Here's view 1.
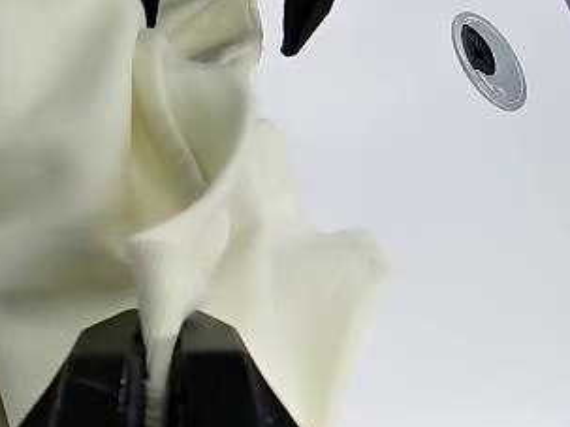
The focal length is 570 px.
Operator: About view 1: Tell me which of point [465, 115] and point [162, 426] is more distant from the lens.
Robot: Looks like point [465, 115].
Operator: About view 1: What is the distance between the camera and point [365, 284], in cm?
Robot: I'd say 19.3 cm.
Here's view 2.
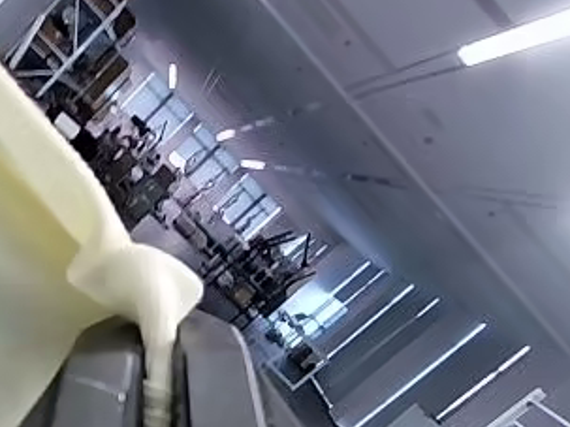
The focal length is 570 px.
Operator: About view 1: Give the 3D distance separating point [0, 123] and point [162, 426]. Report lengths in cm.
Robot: Looks like 8.1 cm.
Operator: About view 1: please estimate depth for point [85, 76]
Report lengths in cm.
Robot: It's roughly 12.8 cm from the lens.
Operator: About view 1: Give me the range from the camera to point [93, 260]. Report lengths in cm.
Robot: Roughly 11.6 cm.
